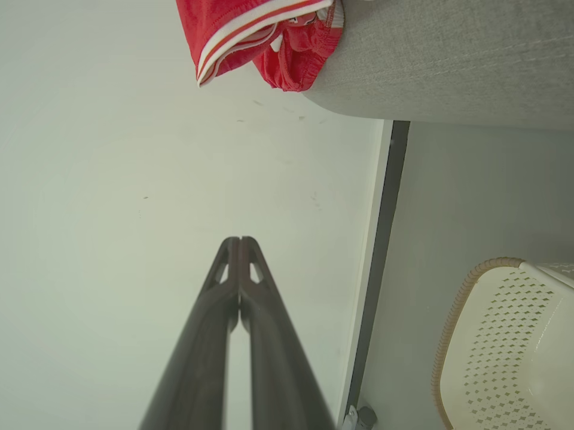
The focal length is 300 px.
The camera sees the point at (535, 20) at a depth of 5.3 inches.
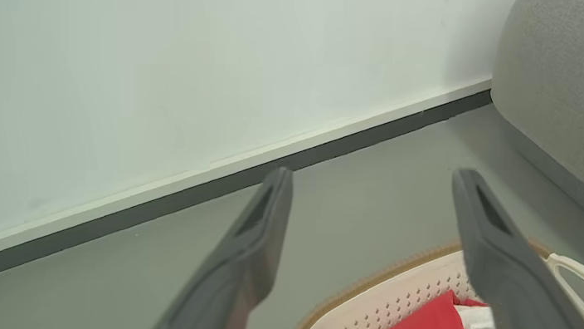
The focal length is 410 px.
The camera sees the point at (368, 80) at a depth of 26.0 inches.
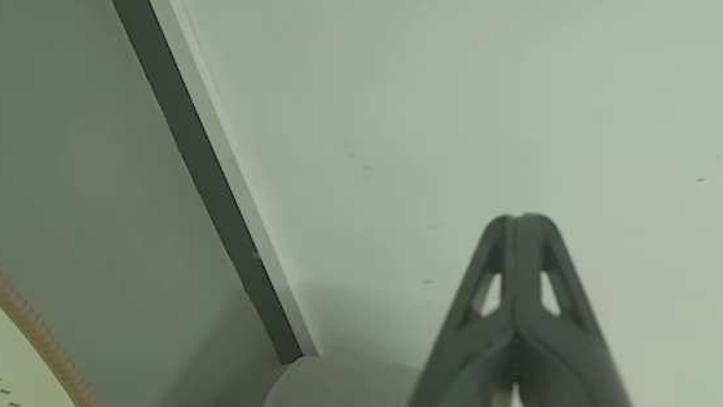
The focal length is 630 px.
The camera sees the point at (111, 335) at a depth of 26.9 inches.
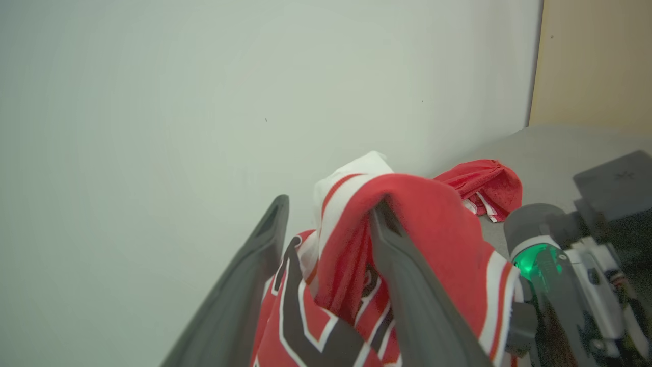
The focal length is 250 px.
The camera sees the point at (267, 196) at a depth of 24.6 inches.
